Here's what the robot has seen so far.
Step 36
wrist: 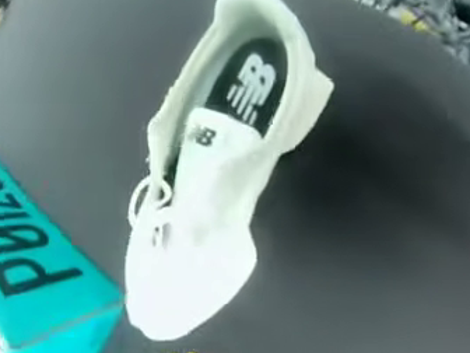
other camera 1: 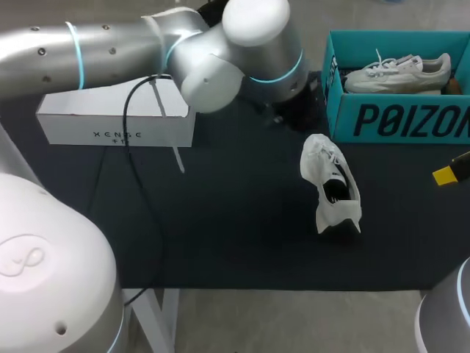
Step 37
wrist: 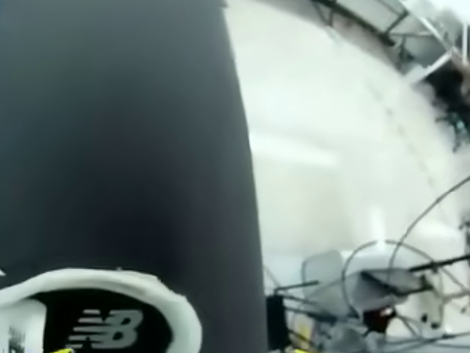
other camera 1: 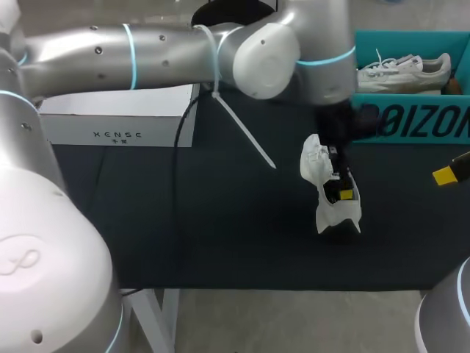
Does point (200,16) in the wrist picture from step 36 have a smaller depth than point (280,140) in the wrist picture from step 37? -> yes
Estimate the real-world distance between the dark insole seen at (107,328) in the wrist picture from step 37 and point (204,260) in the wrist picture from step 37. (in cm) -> 11.7 cm
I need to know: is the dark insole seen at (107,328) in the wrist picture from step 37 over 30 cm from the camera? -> no
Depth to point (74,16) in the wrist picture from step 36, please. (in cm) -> 36.1 cm
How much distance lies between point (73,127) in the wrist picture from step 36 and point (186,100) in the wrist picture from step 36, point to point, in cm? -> 21.2 cm
